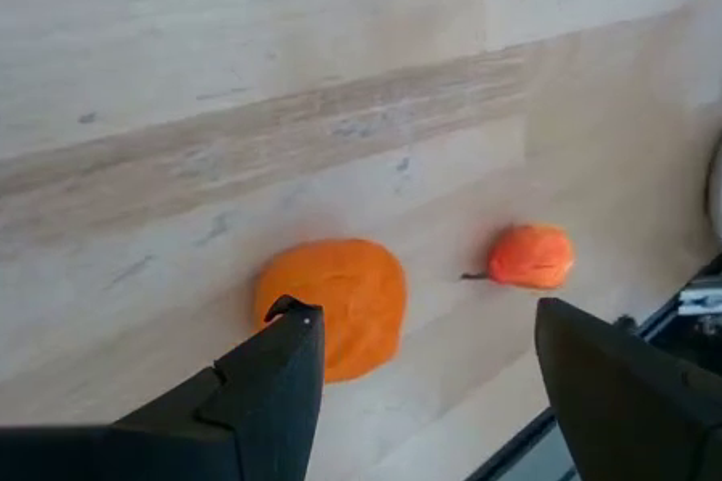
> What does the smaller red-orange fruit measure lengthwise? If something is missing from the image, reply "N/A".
Lengthwise, the smaller red-orange fruit comes in at around 35 mm.
